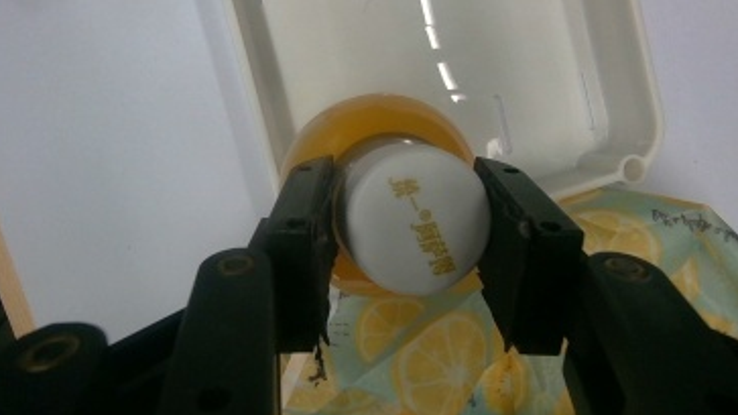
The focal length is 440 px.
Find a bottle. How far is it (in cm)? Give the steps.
Position in the image: (411, 220)
Endpoints: (335, 229), (469, 167)
Apparent span = √((469 − 335)² + (229 − 167)²) = 148 px
True span ≈ 3.1 cm
Depth = focal length × true span ÷ apparent span = 440 × 3.1 ÷ 148 = 9.2 cm
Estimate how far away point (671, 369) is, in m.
0.051
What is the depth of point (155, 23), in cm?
23.4
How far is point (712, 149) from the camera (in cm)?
27.8
